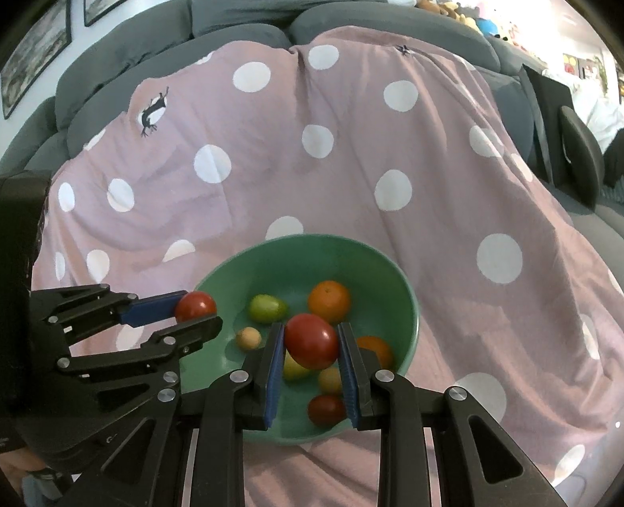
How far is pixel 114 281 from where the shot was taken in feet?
1.172

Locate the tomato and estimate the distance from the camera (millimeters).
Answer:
(196, 306), 147 millimeters

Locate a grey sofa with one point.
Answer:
[232, 17]

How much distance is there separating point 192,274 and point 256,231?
148 millimetres

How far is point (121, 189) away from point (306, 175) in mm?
363

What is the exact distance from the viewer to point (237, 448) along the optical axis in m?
0.049

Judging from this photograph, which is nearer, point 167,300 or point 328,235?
point 167,300

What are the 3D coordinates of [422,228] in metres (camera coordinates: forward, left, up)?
(0.327, -0.158, 0.037)

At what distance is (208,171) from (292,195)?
0.519 feet

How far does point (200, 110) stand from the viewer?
344 millimetres

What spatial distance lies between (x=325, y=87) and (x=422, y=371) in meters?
0.479

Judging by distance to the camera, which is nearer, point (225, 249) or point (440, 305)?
point (440, 305)

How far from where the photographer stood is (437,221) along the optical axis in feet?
1.041

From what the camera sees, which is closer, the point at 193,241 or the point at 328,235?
the point at 328,235

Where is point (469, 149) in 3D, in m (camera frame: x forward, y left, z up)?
(0.298, -0.242, 0.163)

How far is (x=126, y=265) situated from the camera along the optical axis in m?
0.380

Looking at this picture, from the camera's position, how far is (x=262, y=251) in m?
0.266

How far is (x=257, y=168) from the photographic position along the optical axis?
0.412m

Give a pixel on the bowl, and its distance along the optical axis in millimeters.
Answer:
(408, 308), 174 millimeters

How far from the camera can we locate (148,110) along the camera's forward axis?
1.097ft
